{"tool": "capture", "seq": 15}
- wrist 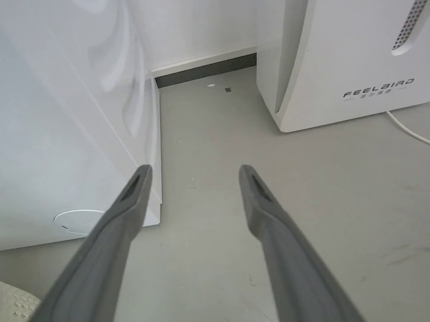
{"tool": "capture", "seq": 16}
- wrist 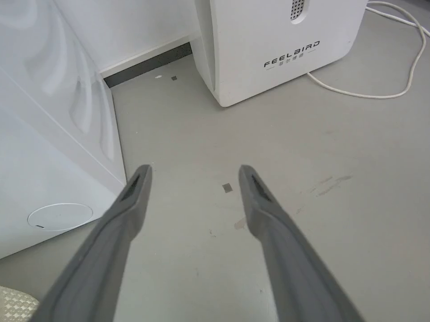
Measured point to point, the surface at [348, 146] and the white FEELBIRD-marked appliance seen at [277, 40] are 27.2 cm apart.
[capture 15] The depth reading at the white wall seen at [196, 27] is 63.1 cm.
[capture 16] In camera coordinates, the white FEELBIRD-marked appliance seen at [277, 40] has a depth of 48.6 cm.
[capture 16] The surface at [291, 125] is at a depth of 54.8 cm.
